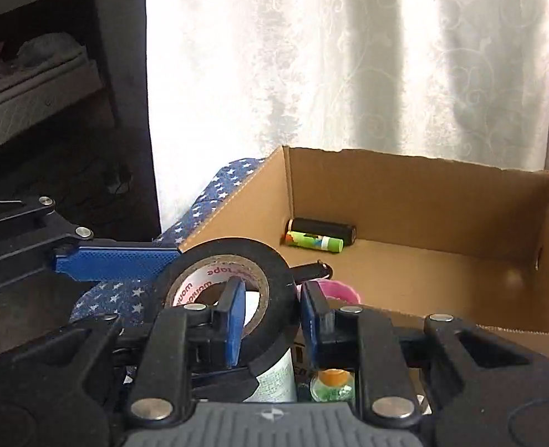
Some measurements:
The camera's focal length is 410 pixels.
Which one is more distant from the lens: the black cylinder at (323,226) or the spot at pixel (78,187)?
As for the black cylinder at (323,226) and the spot at pixel (78,187), the farther away is the spot at pixel (78,187).
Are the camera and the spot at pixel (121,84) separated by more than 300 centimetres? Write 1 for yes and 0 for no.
0
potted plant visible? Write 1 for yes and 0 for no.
0
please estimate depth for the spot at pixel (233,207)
In camera coordinates, the spot at pixel (233,207) has a depth of 37.2 centimetres.
